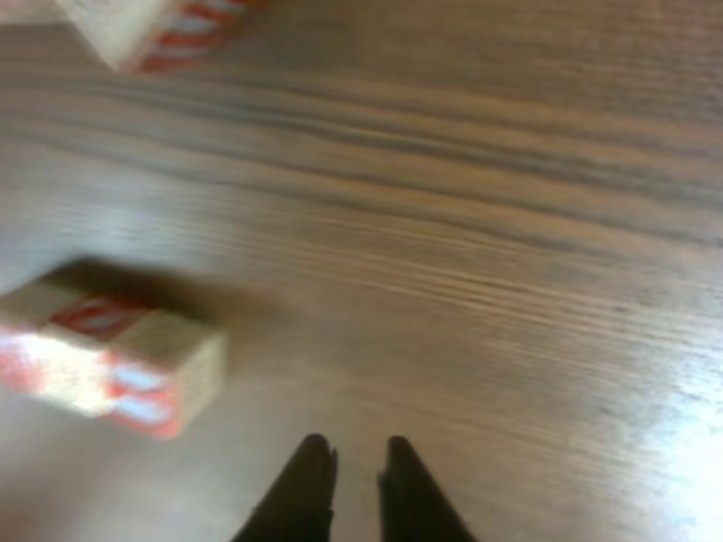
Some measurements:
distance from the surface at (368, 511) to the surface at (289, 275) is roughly 0.105 metres
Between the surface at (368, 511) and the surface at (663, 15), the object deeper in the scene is the surface at (368, 511).
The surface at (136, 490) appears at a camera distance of 0.261 metres.
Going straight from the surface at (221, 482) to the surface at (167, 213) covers 0.126 metres.
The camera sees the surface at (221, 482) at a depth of 0.235 metres.
